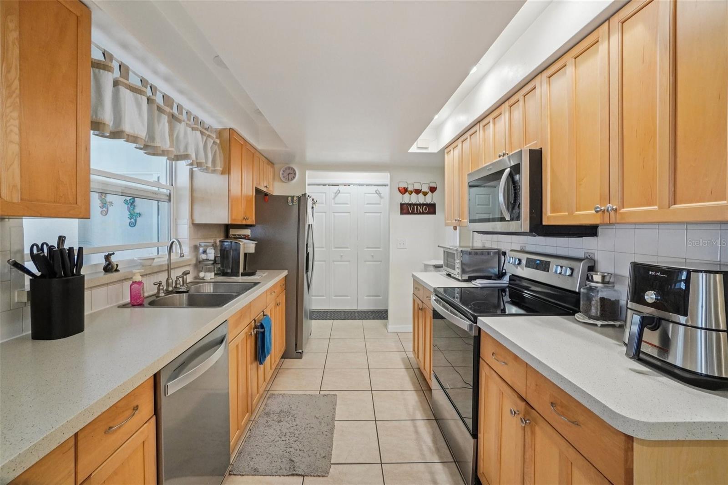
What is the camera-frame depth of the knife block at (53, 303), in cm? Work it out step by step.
Opposite edges: (56, 278), (56, 339)
Actual size parallel to the image plane ~ 24.7 cm
Apparent size = 339 - 278 = 61 px
Focal length ~ 300 px
Depth = focal length * actual size / apparent size = 300 * 24.7 / 61 = 121.5 cm
